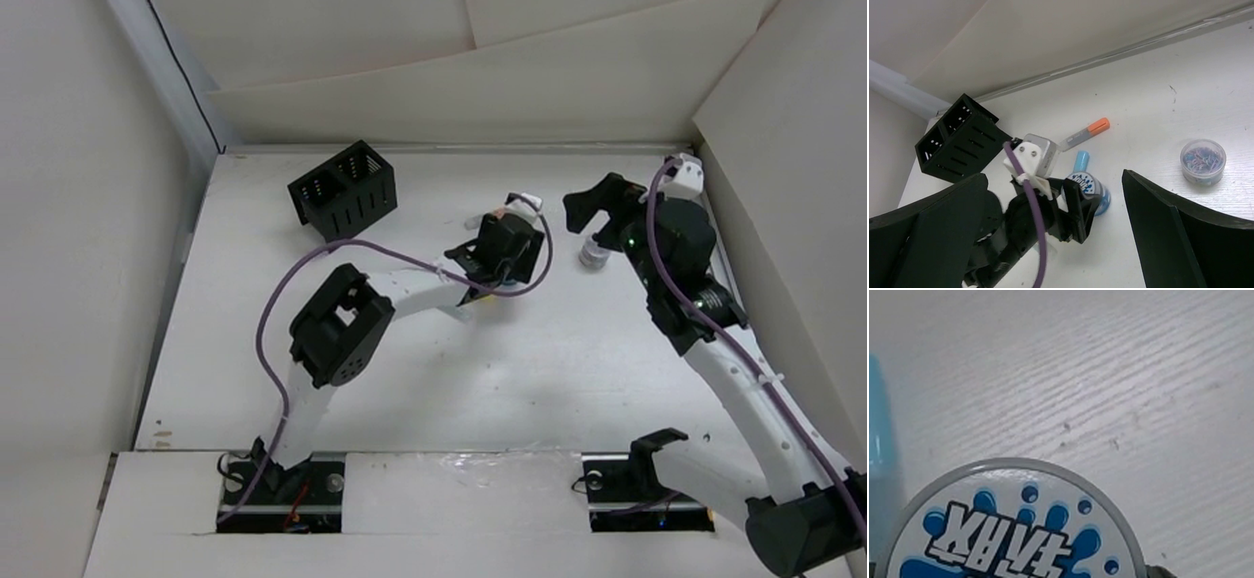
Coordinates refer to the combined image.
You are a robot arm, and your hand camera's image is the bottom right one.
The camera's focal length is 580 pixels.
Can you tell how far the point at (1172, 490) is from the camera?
21.2 cm from the camera.

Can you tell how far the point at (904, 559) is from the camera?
12.7 cm from the camera.

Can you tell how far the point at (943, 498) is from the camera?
13.2 cm from the camera.

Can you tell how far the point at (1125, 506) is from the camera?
21.0 cm from the camera.

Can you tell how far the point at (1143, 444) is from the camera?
21.5 cm from the camera.

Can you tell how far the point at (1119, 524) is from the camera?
13.3 cm from the camera.

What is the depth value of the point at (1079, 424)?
Looks like 21.6 cm.

